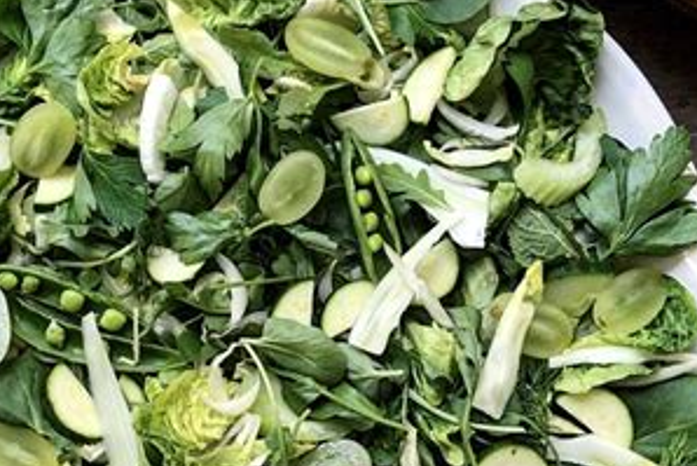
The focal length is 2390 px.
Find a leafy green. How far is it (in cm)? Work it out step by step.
Location: (644, 197)
Edge pixels: (609, 256), (686, 132)
Size in the image = √((686 − 609)² + (256 − 132)²) = 146 px
Physical size ≈ 4.4 cm
Depth = focal length × physical size ÷ size in the image = 2390 × 4.4 ÷ 146 = 72.0 cm
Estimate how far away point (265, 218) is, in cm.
71.5
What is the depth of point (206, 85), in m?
0.731
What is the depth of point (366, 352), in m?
0.712
